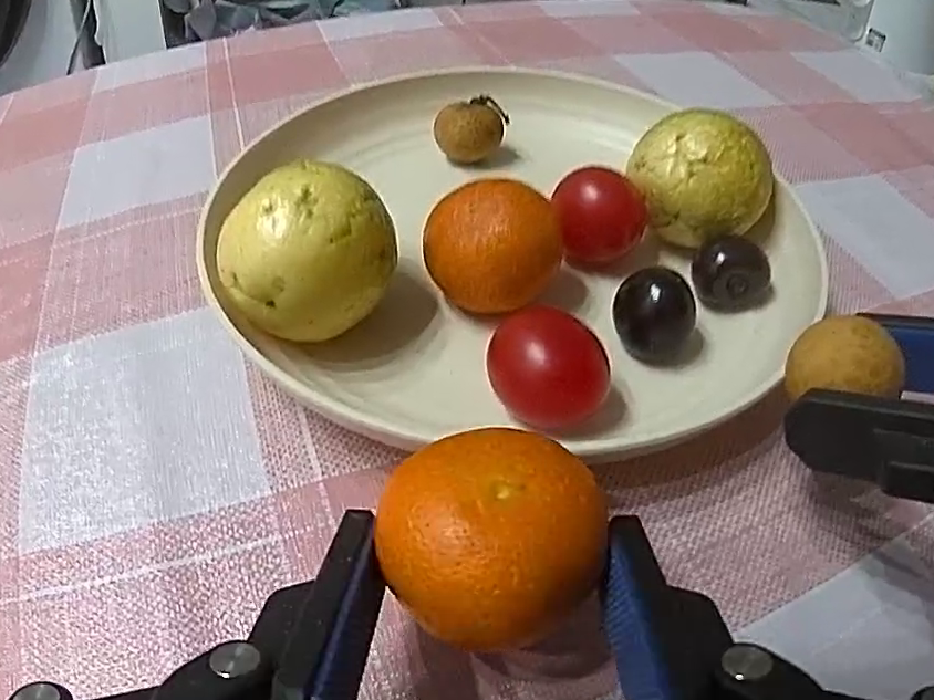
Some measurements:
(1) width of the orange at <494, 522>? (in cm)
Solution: 3.9 cm
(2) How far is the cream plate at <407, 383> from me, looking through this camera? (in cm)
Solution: 18.0 cm
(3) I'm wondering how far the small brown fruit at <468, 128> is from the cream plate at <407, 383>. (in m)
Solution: 0.112 m
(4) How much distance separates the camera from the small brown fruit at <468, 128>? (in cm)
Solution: 24.3 cm
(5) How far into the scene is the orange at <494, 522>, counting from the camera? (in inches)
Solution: 4.1 in
